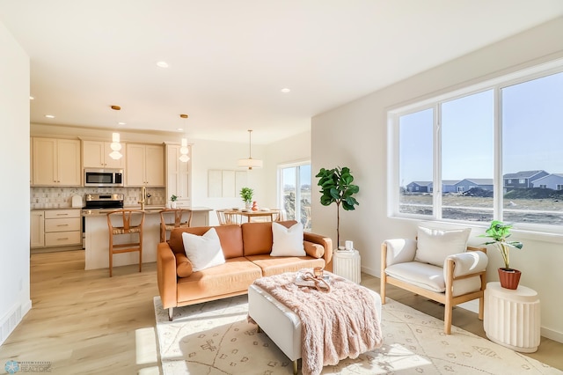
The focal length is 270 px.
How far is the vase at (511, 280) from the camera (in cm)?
237.3
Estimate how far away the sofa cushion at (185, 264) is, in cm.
284.0
